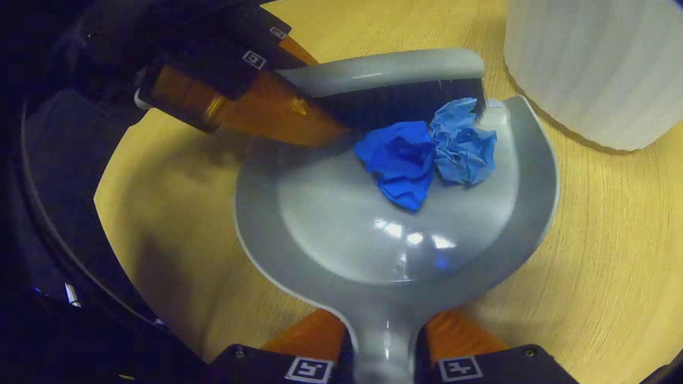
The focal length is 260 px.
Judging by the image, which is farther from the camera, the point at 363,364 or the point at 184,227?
the point at 184,227

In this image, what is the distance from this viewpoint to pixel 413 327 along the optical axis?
101 mm

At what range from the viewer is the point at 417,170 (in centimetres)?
15.0

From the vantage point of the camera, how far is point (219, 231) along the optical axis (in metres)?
0.21

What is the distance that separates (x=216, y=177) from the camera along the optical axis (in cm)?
23.3

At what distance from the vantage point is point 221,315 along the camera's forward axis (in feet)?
0.59

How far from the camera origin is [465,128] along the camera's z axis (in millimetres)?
146

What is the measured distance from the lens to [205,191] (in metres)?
0.23

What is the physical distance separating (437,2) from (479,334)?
45.0 centimetres

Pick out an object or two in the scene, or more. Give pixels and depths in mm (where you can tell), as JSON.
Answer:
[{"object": "dark blue ball", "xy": [400, 161], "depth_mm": 154}, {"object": "light blue ball", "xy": [466, 144], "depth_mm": 144}, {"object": "bin", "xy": [595, 50]}, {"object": "broom", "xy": [392, 81], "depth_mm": 128}]

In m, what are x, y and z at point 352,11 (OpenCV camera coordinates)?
(0.000, -0.322, 0.298)

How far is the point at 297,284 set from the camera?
0.13 metres

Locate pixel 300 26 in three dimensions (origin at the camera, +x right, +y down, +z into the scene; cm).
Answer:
(-8.0, -29.5, 31.6)

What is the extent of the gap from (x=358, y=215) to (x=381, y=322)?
3.11 inches

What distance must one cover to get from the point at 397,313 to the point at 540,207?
102mm

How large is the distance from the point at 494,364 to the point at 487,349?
0.055 ft

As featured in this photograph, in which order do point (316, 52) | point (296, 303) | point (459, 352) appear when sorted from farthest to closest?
point (316, 52) > point (296, 303) > point (459, 352)
